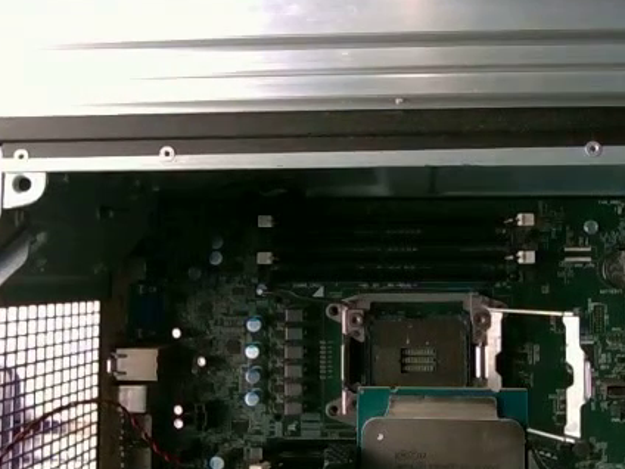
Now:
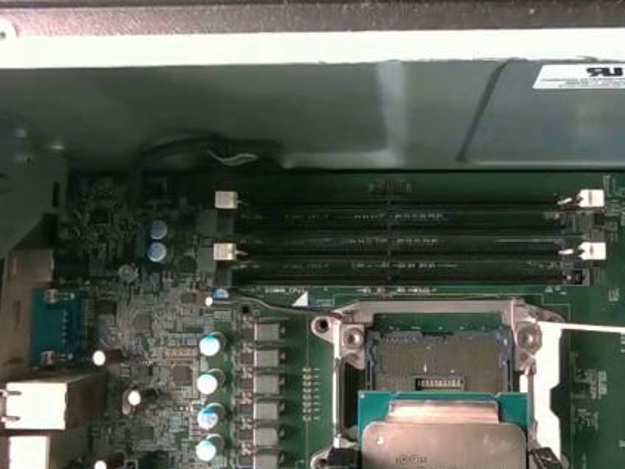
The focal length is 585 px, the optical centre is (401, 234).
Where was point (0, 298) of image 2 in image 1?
[111, 291]
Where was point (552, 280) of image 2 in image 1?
[499, 278]
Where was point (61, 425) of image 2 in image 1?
[154, 378]
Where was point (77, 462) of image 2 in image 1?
[161, 406]
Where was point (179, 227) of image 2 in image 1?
[231, 240]
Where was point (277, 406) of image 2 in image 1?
[302, 368]
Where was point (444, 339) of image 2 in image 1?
[421, 321]
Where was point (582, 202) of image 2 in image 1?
[519, 222]
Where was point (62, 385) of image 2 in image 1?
[155, 351]
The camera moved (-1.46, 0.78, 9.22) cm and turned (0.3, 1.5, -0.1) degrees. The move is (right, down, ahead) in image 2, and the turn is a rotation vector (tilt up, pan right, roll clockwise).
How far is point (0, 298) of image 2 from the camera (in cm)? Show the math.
Same point in image 1: (111, 291)
Lens distortion: small
Without the rotation = (111, 291) rotated by (-0.3, -1.5, 0.1) degrees = (91, 294)
Disparity in x = 91 − 0 = 91 px
Pixels from centre = 91 − 401 = -310 px
Depth = (focal length × move right − pixels from centre × move ahead) ÷ disparity = (585 × (-1.46) − (-310) × 9.22) ÷ 91 = (-854.1 − (-2858.2)) ÷ 91 = 2004.1 ÷ 91 = 22.0 cm
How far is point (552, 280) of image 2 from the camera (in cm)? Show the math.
Same point in image 1: (499, 278)
Lens distortion: small
Without the rotation = (499, 278) rotated by (-0.3, -1.5, 0.1) degrees = (483, 281)
Disparity in x = 483 − 552 = -69 px
Pixels from centre = 483 − 401 = 82 px
Depth = (focal length × move right − pixels from centre × move ahead) ÷ disparity = (585 × (-1.46) − 82 × 9.22) ÷ (-69) = (-854.1 − 756.04) ÷ (-69) = -1610.14 ÷ (-69) = 23.3 cm
